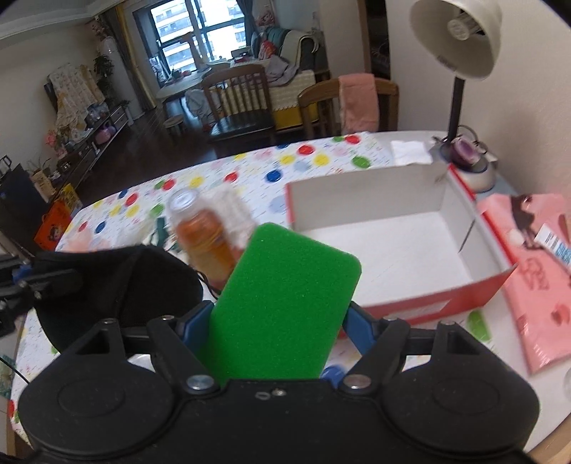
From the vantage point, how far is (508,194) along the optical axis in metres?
0.409

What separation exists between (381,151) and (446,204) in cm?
23.3

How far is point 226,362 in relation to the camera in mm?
118

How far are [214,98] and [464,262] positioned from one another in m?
1.870

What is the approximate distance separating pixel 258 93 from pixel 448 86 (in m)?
1.317

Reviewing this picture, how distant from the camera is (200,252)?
30.0 centimetres

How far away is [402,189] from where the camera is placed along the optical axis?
1.265ft

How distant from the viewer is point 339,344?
12.42 inches

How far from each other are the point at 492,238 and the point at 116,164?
340.5cm

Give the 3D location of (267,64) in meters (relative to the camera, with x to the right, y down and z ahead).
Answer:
(-0.101, -1.289, 1.626)

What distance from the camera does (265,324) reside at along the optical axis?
126 millimetres

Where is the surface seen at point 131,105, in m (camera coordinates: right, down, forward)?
(-2.503, -2.299, 3.523)

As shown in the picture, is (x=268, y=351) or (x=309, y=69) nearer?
(x=268, y=351)

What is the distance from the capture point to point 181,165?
86.22 inches

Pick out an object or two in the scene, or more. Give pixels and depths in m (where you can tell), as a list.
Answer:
- box [400, 242]: 0.395 m
- lamp [456, 61]: 0.256 m
- mask [118, 285]
- sponge [285, 307]: 0.129 m

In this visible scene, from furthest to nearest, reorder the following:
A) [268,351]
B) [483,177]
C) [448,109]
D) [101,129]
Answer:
[101,129]
[448,109]
[483,177]
[268,351]

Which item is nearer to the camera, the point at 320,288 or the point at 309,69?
the point at 320,288

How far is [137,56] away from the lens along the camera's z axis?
3152 millimetres
